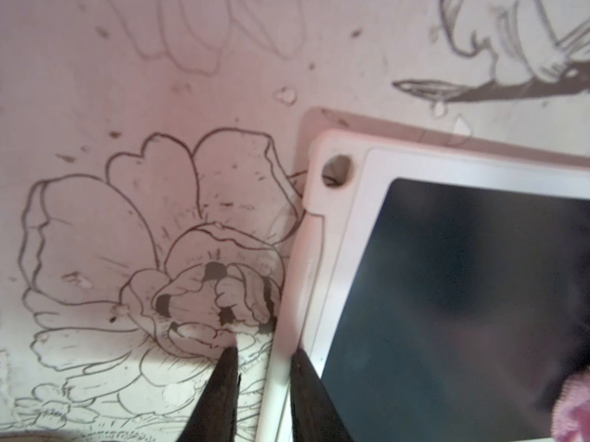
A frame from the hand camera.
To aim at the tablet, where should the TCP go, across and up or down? Right 6.3 cm, then up 3.7 cm.
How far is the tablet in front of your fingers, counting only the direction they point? 1.0 cm.
